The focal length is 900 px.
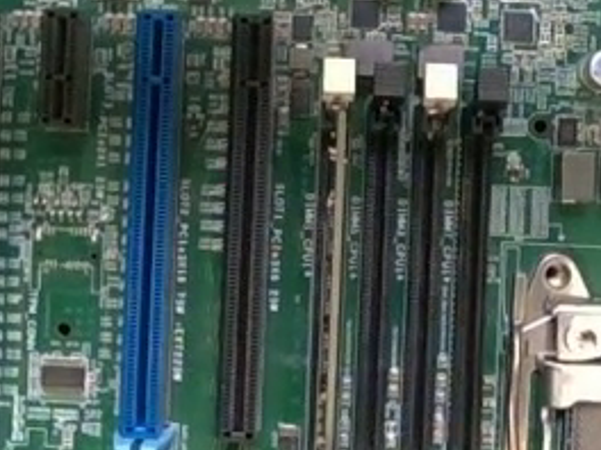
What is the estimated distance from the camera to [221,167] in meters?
0.197

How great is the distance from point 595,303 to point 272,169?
0.250ft

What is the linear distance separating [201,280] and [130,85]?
0.151ft

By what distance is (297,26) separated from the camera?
195 mm

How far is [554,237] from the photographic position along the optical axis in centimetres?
19.8

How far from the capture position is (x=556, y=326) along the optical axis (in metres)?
0.197

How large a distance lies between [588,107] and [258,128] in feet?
0.238

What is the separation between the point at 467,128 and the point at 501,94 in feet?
0.056

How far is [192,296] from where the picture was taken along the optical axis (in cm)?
19.9

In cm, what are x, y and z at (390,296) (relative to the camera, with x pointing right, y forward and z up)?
(1.9, 19.7, -1.5)

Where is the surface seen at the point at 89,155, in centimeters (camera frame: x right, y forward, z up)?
(-4.7, 19.7, 1.6)

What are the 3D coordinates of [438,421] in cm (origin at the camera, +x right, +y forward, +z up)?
(3.0, 19.9, -4.2)

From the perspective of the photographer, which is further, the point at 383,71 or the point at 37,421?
the point at 37,421

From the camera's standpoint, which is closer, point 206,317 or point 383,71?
point 383,71

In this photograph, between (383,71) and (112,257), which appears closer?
(383,71)

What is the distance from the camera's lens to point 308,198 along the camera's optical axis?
0.647 ft

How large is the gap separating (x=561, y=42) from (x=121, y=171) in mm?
101

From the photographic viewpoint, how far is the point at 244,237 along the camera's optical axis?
0.644 feet

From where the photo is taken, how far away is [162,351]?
197 millimetres

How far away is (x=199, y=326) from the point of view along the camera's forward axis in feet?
0.654
